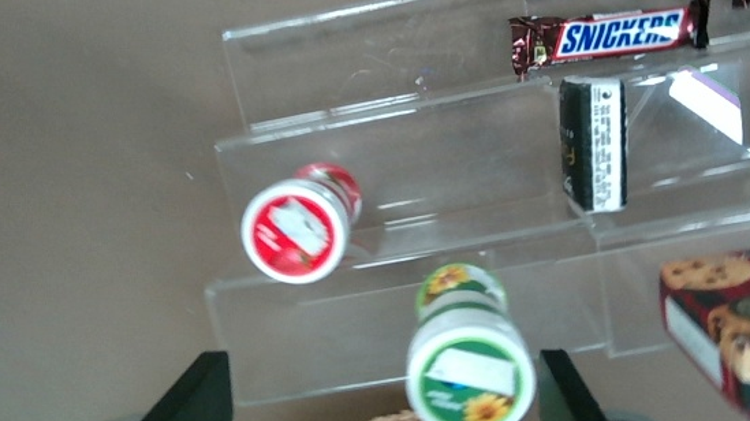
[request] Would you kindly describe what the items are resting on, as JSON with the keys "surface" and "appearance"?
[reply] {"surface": "tiered shelf", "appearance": "clear plastic"}
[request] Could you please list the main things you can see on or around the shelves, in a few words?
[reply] Candy bar, dark box, two white-lidded containers, cookie box
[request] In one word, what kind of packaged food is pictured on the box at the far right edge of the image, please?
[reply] Cookies
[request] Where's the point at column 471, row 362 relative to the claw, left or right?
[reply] right
